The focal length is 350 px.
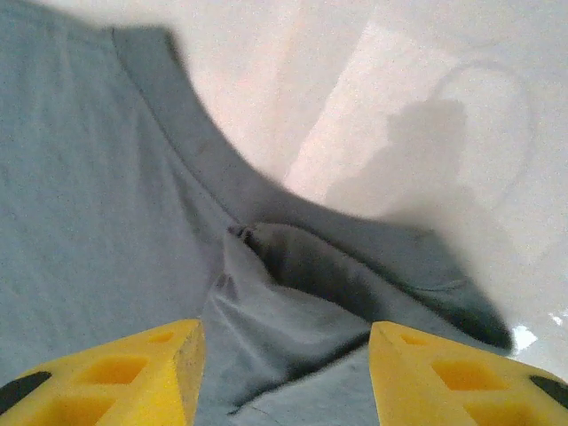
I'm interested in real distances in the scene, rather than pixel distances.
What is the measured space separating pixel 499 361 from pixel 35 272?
0.280 metres

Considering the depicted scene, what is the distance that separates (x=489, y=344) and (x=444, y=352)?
9.0 centimetres

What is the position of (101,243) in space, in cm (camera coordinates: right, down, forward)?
(-11.2, 1.9, 21.5)

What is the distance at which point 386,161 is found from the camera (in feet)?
0.479

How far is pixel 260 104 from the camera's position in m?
0.160

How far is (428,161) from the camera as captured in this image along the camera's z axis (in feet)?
0.461

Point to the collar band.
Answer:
(177, 115)

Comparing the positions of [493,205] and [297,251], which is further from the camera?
[297,251]

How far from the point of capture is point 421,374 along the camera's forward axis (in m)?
0.065

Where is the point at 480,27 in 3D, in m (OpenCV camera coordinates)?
(0.072, -0.067, 0.125)

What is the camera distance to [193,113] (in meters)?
0.173

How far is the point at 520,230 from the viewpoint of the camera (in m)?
0.134

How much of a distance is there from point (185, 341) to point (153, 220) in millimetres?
130

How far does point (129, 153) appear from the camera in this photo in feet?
0.633

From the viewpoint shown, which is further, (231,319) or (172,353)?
(231,319)

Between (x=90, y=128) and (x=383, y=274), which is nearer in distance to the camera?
(x=383, y=274)

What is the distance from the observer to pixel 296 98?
154 millimetres

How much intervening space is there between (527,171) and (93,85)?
214 millimetres
